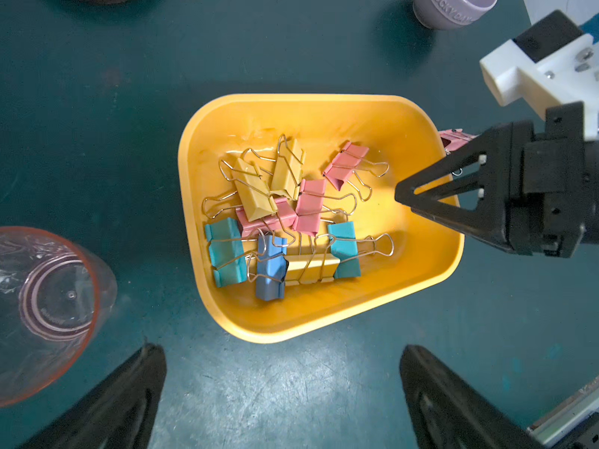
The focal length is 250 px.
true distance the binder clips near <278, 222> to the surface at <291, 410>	156 millimeters
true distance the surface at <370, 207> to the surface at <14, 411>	323 millimeters
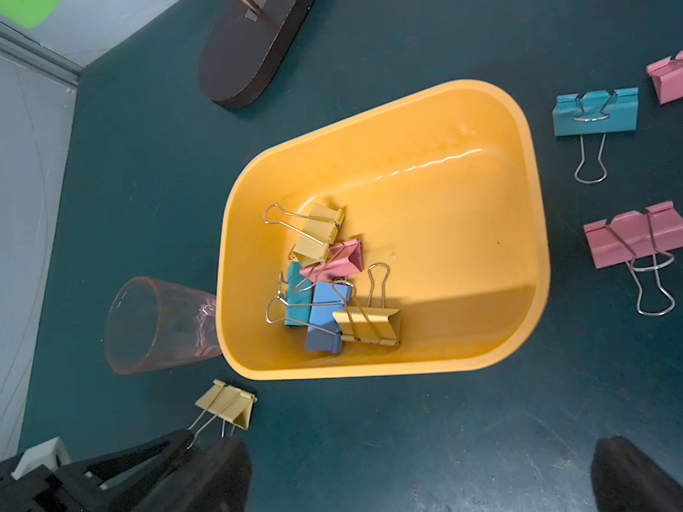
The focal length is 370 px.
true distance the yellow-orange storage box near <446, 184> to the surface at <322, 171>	108 millimeters
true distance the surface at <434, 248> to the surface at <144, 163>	450 millimeters
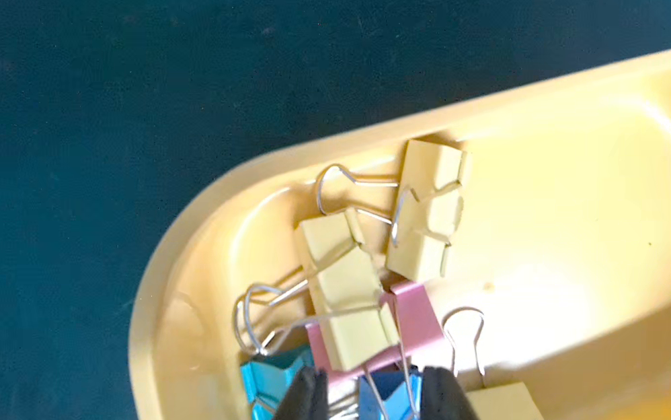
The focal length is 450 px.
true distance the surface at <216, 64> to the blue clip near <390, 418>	146 millimeters
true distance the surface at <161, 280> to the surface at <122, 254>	70 millimeters
